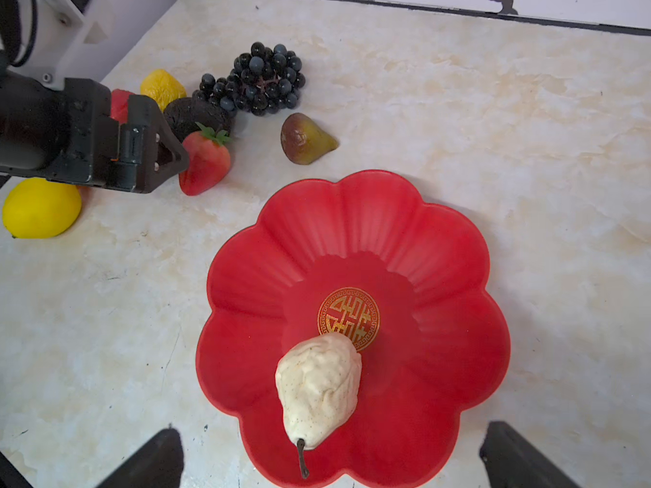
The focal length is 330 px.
Input: If someone pokes the right side of the pear from the camera's perspective, does it slide closer or farther with respect to the strawberry at x=205, y=143?
a. closer
b. farther
Output: a. closer
Input: Which side of the pear needs a block so the strawberry at x=205, y=143 can't slide sideways into it, left or right, from the camera's view?
a. right
b. left
Output: b. left
